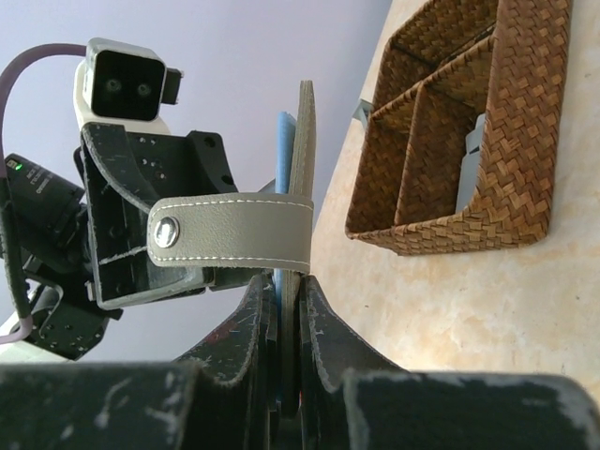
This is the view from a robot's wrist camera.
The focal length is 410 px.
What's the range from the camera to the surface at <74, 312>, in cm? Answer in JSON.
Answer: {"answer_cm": 30.4}
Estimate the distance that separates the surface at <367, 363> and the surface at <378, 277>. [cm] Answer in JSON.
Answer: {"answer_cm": 44.7}
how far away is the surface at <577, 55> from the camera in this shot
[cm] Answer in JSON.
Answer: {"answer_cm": 33.4}
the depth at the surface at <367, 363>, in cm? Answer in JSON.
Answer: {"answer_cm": 7.3}
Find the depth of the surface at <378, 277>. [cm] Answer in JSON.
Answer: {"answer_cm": 51.0}
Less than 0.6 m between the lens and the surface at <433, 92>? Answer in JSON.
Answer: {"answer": true}
